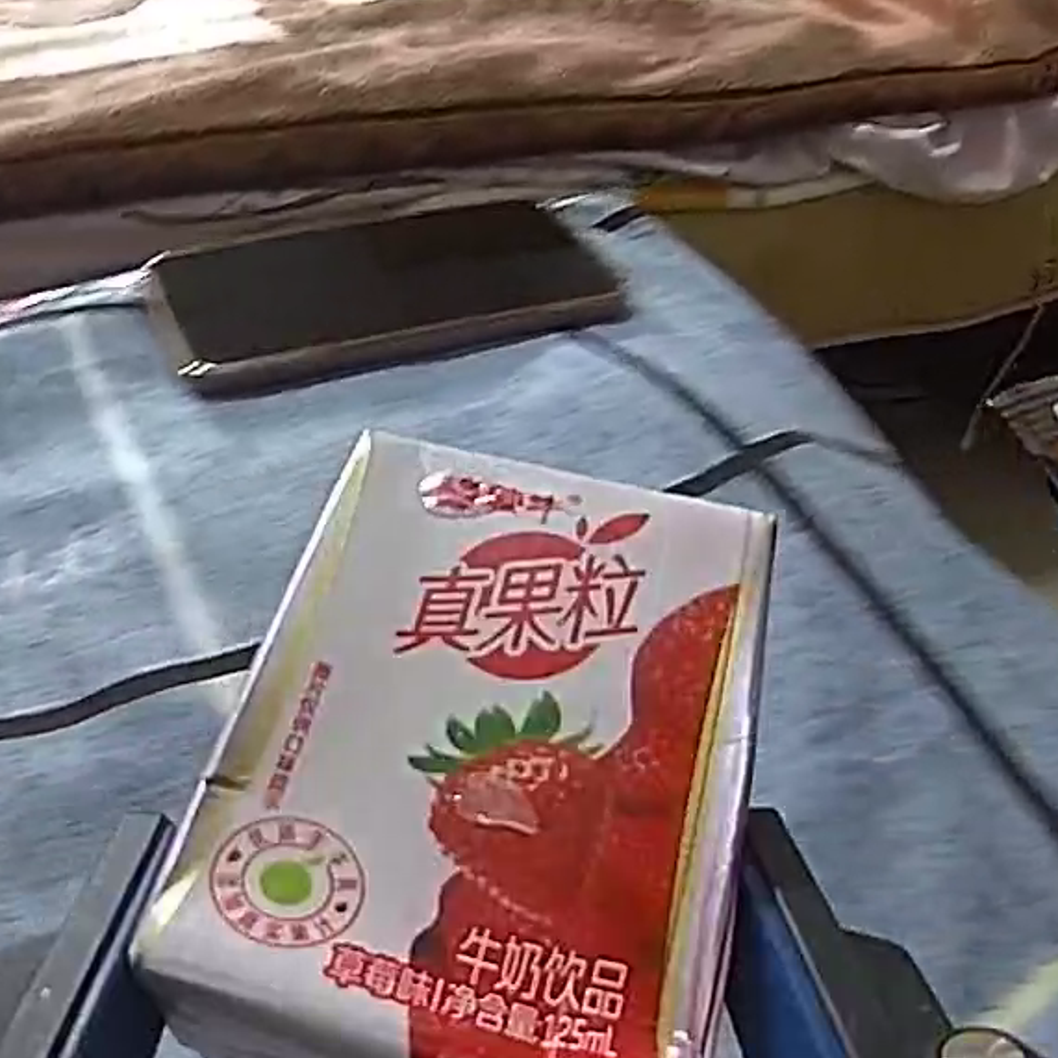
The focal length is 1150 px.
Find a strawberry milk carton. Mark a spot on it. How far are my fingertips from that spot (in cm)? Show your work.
Where the fingertips would meet: at (441, 842), depth ≈ 13.1 cm
Strawberry milk carton: at (443, 899), depth ≈ 10.0 cm
Forward = object depth − fingertip depth = 10.0 − 13.1 = -3.1 cm
Right of the fingertips ≈ 0.0 cm
Down from the fingertips ≈ -0.3 cm
Straight-line distance = √(forward² + right² + down²) = √((-3.1)² + 0.0² + (-0.3)²) = 3.1 cm
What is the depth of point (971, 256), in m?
0.90
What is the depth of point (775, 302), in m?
0.85
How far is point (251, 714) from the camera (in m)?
0.11
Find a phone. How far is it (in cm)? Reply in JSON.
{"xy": [258, 314], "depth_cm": 36.4}
